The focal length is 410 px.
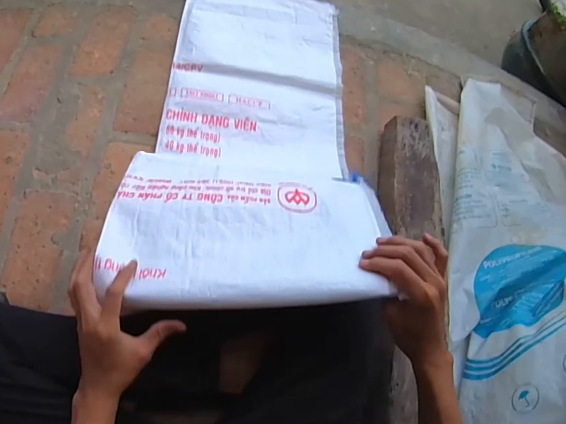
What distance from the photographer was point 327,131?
0.77 meters

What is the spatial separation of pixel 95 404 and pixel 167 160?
1.086 ft

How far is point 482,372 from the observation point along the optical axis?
1.795ft

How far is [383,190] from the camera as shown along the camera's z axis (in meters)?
0.73

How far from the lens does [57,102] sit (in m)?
0.66

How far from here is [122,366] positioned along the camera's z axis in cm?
38.8

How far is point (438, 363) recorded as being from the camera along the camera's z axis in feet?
1.32

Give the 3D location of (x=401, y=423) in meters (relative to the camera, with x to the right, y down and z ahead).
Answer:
(0.192, 0.305, 0.542)

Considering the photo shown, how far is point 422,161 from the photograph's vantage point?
0.71 m

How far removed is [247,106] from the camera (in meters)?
0.74

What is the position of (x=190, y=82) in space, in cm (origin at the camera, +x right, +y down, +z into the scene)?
(-16.2, -24.4, 72.7)

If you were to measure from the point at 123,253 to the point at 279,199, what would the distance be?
196 mm

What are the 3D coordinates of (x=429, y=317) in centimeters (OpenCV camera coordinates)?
(15.2, 10.1, 39.3)

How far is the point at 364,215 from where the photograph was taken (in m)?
0.50
